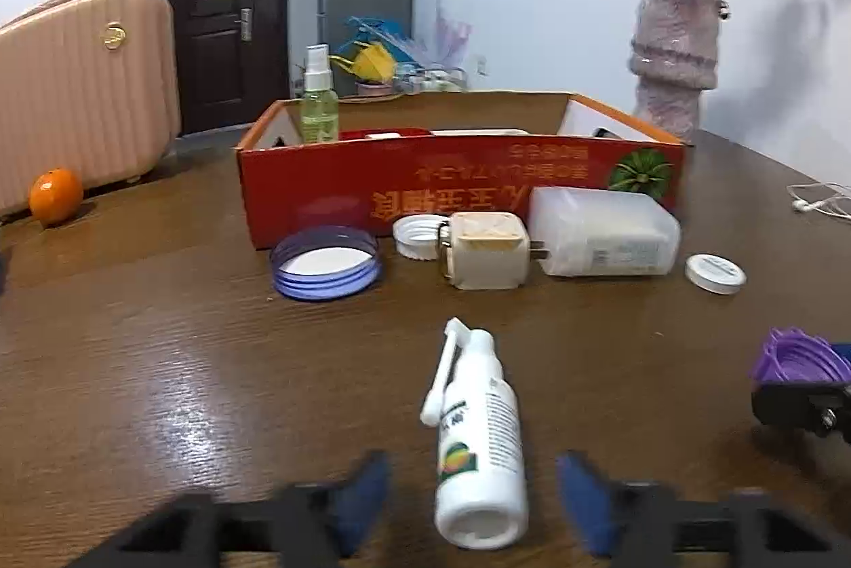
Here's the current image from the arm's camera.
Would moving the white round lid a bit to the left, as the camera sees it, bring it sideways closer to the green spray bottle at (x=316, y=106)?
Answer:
Yes
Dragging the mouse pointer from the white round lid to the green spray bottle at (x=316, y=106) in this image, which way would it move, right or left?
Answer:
Left
